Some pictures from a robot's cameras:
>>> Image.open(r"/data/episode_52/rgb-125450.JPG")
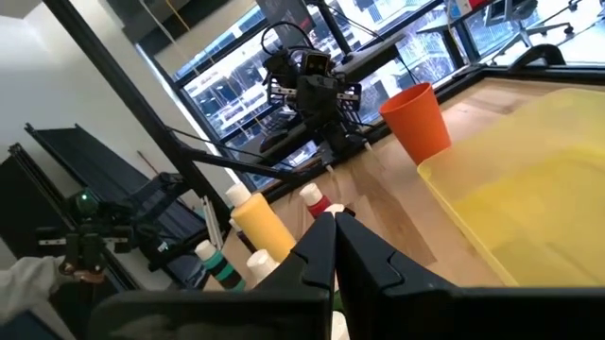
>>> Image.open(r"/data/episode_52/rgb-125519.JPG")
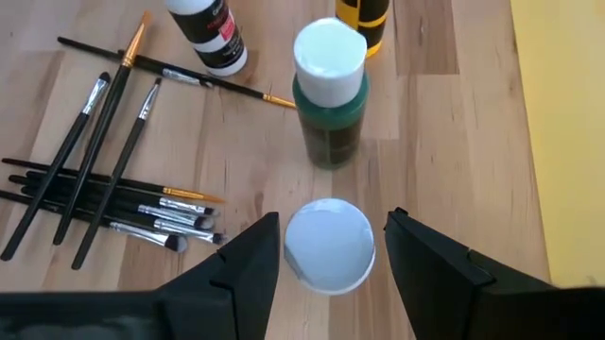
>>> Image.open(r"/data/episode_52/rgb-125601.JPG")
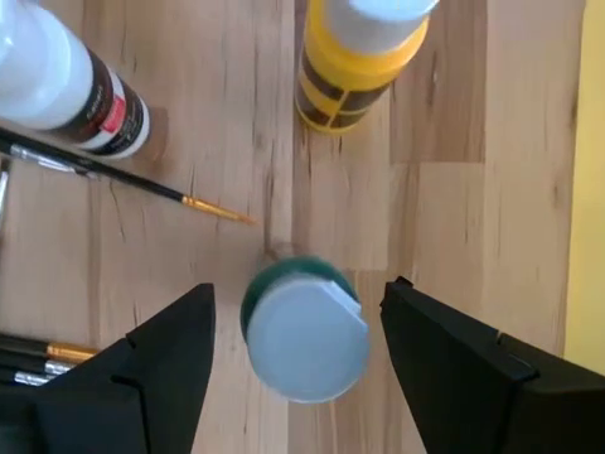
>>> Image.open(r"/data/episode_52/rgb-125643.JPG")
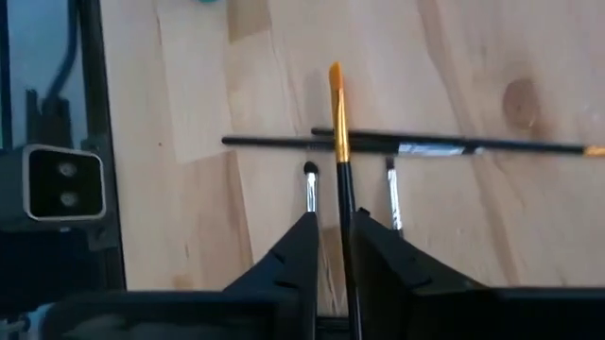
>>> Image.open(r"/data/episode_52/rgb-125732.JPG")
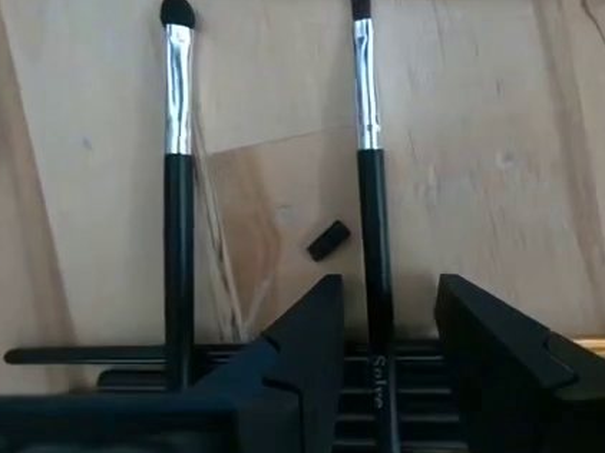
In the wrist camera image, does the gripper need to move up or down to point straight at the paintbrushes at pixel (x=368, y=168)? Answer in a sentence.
It has to go up to point at the paintbrushes at pixel (x=368, y=168).
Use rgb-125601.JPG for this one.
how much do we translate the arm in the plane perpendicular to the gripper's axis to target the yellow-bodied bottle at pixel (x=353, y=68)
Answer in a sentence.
The move is 0.01 m to the right and 0.06 m up.
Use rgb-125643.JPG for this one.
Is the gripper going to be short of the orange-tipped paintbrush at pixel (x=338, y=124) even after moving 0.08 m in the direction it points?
No.
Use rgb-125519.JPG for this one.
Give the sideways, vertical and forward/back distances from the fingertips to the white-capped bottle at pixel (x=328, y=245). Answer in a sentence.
You'd move 0.00 m to the left, 0.00 m down and 0.01 m back.
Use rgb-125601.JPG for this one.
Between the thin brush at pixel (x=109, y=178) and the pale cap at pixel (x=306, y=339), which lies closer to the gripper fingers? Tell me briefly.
Should be the pale cap.
